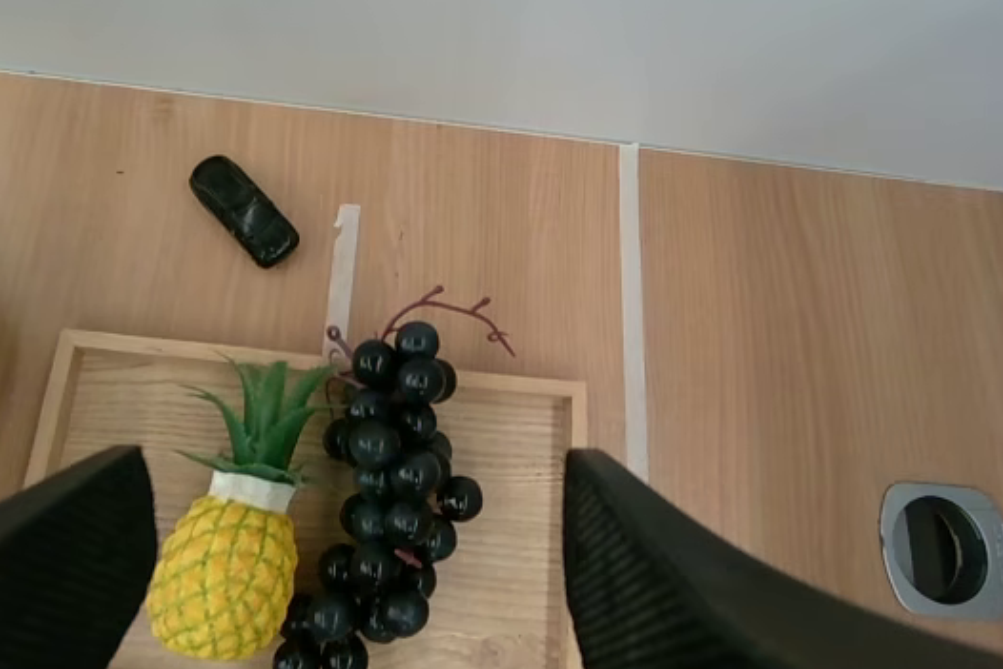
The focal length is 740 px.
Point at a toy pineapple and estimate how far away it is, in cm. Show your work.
Position in the image: (222, 580)
Opposite edges: (209, 657), (259, 366)
Span in pixels = √((259 − 209)² + (657 − 366)²) = 295 px
True span ≈ 12.0 cm
Distance = focal length × true span / span in pixels = 740 × 12.0 / 295 = 30.1 cm
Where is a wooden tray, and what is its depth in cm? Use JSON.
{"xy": [494, 660], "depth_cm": 34.8}
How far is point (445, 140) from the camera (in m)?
0.44
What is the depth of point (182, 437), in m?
0.36
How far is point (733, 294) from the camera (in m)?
0.43
